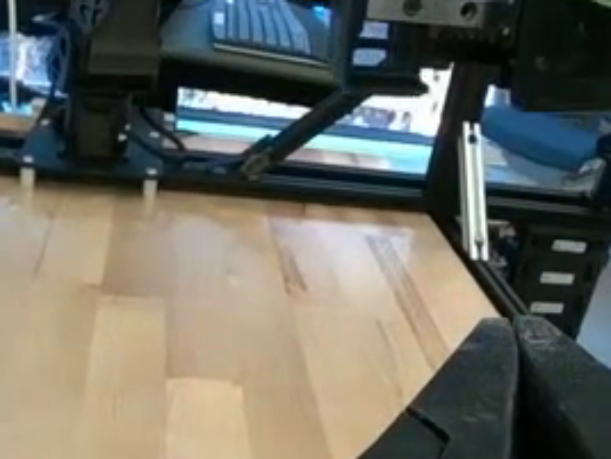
In this picture, how far from the camera is the point at <101, 334>? A rough figure will do.
Answer:
~53cm
Could you tell me how far apart the point at <434, 195> and the point at <115, 391> really are? A rough figure will do.
Answer:
~45cm
I need to know which is nearer the camera, the point at <607, 407> or the point at <475, 172>.
Answer:
the point at <607, 407>
Is the point at <115, 391> nearer to the point the photo was taken from than the point at <489, 361>? Return a boolean.
Answer:
false
Where along the depth axis is the point at <434, 195>, counting from the camera? A rough figure will do.
Answer:
~81cm
